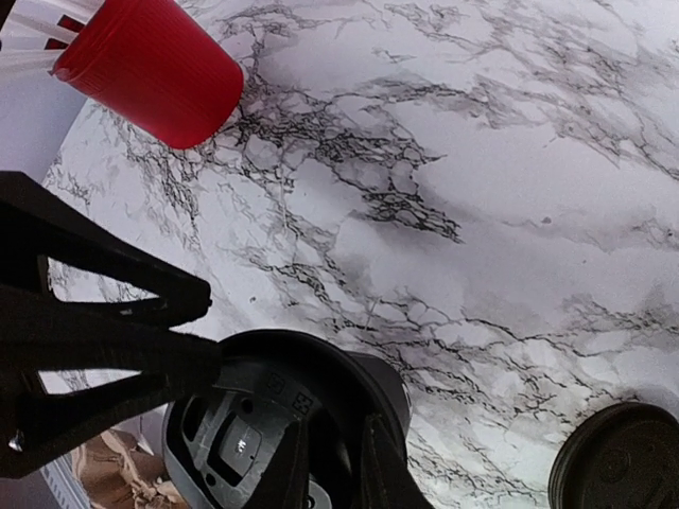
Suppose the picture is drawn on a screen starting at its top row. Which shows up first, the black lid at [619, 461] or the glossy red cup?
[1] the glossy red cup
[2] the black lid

1

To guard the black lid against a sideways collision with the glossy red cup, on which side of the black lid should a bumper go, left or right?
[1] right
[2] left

2

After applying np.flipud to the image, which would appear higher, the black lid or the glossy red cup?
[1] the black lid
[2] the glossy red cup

1

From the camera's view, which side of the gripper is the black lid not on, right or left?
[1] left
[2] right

1

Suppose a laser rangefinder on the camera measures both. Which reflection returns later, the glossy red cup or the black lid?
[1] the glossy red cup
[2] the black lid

1

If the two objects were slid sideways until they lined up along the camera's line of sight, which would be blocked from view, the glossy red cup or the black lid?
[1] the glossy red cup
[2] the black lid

1

